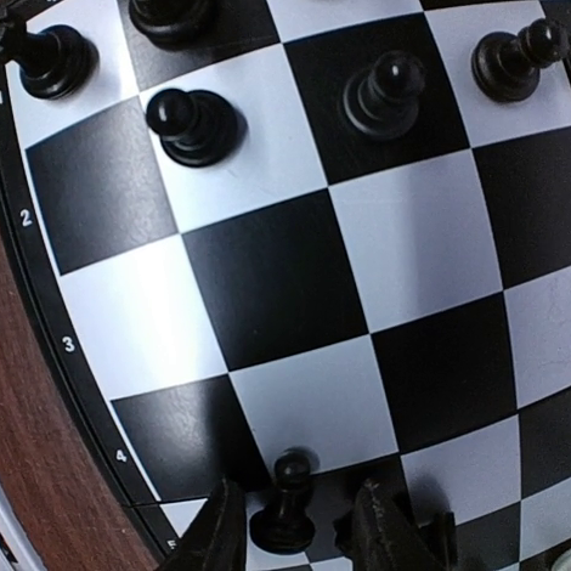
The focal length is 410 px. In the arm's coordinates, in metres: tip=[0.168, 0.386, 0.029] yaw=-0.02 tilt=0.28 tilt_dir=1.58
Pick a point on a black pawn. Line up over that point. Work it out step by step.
Black pawn: at (286, 513)
Going straight down, the gripper lands at: (298, 497)
Error right in the image ≈ -0.003 m
Error up in the image ≈ -0.003 m
Image right, in the arm's axes = (cos(yaw), sin(yaw)) = (cos(-0.02), sin(-0.02)) = (1.000, -0.020)
Image up, in the arm's axes = (-sin(yaw), cos(yaw)) = (0.020, 1.000)
Move = error right × image right + error up × image up = -0.003 × (1.000, -0.020) + (-0.003) × (0.020, 1.000) = (-0.003, -0.003) m
Goal = tip + move = (0.168, 0.386) + (-0.003, -0.003) = (0.165, 0.383) m
Distance to move = √((-0.003)² + (-0.003)²) = 0.004 m
Lined up to begin with (within 0.02 m)? 0.004 < 0.02, so yes
